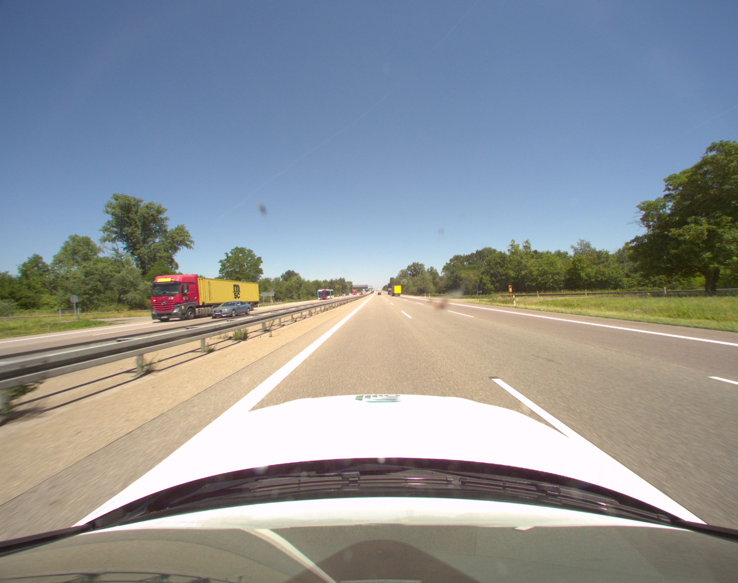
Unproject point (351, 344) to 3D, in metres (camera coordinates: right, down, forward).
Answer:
(-0.69, 1.61, 8.30)

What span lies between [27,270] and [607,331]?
99.0 meters

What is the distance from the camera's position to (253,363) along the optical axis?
6.15 m

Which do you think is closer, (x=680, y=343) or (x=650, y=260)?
(x=680, y=343)

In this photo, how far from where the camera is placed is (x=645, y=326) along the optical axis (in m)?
11.2

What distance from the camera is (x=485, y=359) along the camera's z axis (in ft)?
20.2

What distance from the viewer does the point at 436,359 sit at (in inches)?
249

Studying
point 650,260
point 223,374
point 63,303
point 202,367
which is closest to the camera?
point 223,374

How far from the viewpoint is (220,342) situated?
9140 mm

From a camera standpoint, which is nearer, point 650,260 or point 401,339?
point 401,339

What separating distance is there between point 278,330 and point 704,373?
12.1 meters

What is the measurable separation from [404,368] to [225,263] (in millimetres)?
84777

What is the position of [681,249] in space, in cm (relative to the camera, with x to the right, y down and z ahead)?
(2527, -327, 2271)

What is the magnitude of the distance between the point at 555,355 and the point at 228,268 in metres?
85.7

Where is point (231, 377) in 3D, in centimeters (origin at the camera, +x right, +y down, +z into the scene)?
(-263, 160, 511)

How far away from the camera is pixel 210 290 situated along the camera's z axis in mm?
27237

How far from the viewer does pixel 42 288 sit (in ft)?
186

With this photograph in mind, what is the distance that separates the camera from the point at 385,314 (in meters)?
19.3

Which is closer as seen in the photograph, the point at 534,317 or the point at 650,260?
the point at 534,317

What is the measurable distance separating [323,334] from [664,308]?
20977mm

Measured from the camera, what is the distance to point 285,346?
801 cm

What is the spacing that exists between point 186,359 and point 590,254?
72.1 metres

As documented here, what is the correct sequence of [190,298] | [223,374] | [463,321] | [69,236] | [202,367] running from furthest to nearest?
[69,236]
[190,298]
[463,321]
[202,367]
[223,374]
